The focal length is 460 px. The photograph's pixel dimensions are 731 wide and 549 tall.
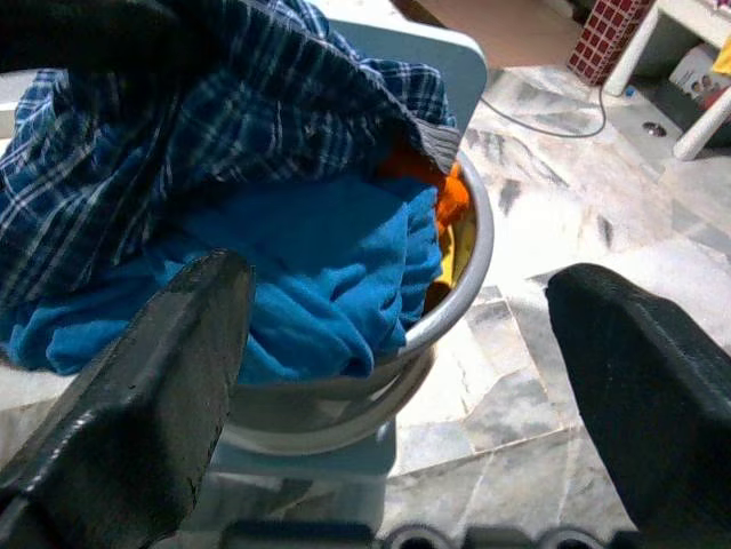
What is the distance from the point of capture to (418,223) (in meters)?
0.280

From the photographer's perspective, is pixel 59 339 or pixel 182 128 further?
pixel 59 339

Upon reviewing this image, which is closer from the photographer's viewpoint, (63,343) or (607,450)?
(607,450)

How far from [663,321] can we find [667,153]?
1.799 m

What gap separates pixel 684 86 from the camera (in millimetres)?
1590

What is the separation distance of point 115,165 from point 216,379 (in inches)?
7.40

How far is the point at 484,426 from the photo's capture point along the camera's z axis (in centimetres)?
88.5

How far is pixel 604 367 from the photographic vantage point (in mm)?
81

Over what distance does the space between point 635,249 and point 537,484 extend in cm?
72.7

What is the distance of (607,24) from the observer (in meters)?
1.642

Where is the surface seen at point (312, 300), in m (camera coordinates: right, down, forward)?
(-0.026, 0.014, 0.234)

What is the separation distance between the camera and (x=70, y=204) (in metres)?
0.226

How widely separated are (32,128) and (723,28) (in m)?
1.783

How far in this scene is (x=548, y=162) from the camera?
1418mm

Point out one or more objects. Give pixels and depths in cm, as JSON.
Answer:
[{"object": "metal basin", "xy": [475, 259], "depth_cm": 34.5}, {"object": "bright blue cloth", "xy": [331, 268], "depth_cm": 24.5}]

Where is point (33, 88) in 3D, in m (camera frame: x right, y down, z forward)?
(-0.204, -0.113, 0.282)

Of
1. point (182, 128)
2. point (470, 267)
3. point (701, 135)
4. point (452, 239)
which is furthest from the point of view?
point (701, 135)

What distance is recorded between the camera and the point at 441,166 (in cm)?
29.2
